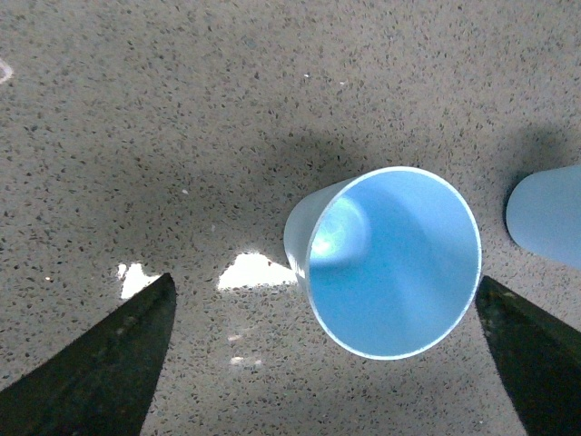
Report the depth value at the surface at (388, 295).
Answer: about 18 cm
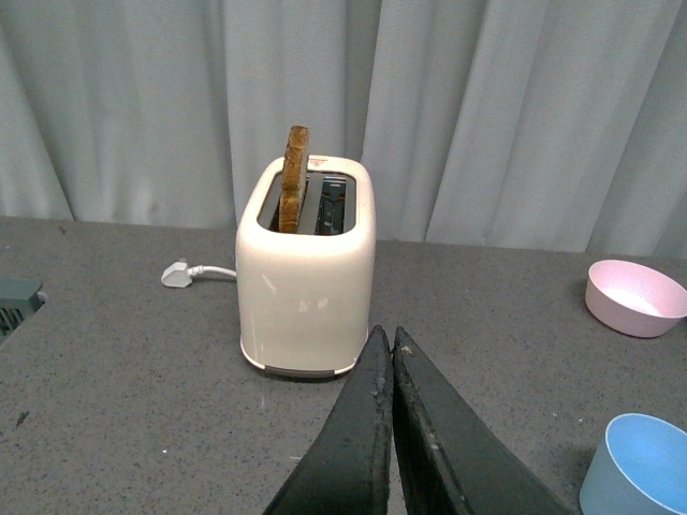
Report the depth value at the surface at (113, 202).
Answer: about 68 cm
